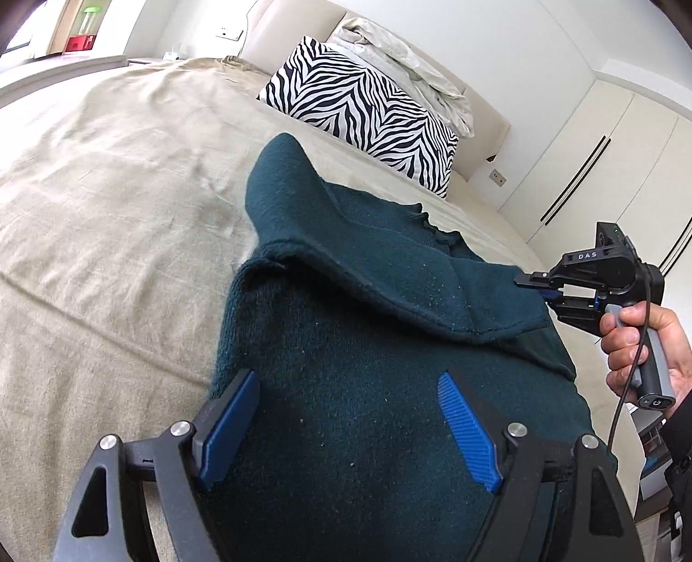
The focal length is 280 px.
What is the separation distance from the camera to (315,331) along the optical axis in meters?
0.153

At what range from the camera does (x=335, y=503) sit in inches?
3.49

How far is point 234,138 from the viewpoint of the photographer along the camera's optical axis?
0.308m

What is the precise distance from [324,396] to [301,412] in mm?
16

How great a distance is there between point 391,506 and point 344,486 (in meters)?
0.026

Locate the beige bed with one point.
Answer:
(95, 198)

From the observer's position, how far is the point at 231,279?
0.153 meters

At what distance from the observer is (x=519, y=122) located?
1654 millimetres

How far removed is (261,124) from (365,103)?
36.8cm

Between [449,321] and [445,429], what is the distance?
9.1 cm

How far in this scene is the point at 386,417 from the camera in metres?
0.134

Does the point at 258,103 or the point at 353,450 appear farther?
the point at 258,103

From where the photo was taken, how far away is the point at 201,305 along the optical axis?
0.424ft

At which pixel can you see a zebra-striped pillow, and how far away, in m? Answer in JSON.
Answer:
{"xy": [361, 116], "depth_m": 0.646}

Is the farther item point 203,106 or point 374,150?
point 374,150

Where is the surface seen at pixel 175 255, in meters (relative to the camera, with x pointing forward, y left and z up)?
(0.140, 0.097, 0.015)

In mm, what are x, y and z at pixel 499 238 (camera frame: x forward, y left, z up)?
(771, -474, 136)

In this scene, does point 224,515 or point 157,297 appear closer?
point 224,515

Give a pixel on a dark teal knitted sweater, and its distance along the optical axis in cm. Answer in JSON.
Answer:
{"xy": [348, 391], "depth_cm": 13.6}

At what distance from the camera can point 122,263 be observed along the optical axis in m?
0.114
